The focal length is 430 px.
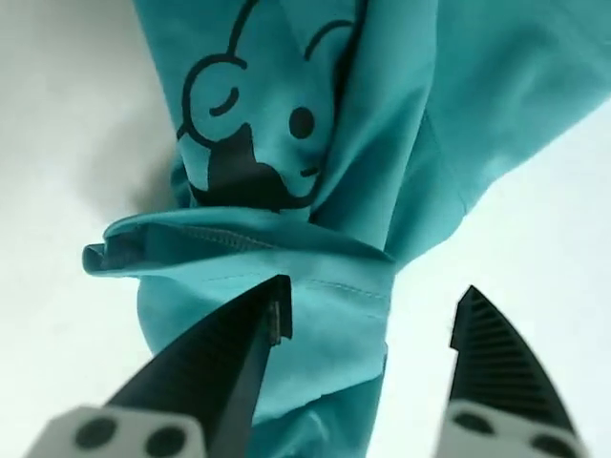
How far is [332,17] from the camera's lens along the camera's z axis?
13.3 centimetres

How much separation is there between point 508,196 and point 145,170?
0.146 m

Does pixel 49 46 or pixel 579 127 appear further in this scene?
pixel 579 127

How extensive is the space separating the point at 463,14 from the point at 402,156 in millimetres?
51

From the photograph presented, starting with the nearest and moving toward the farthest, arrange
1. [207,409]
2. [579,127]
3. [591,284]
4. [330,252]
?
[207,409], [330,252], [579,127], [591,284]

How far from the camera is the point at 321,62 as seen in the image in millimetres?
139

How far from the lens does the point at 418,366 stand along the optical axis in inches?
8.57

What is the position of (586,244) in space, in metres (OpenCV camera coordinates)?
(0.124, 0.007, 0.196)

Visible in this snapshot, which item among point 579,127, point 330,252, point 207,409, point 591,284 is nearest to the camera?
point 207,409

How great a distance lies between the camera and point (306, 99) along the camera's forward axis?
0.465ft

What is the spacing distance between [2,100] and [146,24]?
60mm

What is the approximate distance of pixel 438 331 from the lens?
0.209 m

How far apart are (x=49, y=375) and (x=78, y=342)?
25mm

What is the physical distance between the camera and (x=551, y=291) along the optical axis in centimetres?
20.6

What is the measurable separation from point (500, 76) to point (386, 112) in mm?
47

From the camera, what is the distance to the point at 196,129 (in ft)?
0.457

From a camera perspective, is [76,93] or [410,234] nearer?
[76,93]

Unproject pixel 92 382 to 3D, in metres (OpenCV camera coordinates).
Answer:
(-0.104, 0.071, 0.201)

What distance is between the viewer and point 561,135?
0.172 m

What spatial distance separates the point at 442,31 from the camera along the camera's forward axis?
0.492ft

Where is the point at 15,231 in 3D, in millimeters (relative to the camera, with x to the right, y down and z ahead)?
(-116, 1, 167)

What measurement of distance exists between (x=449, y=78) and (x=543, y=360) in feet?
0.514

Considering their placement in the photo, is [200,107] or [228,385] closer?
[228,385]
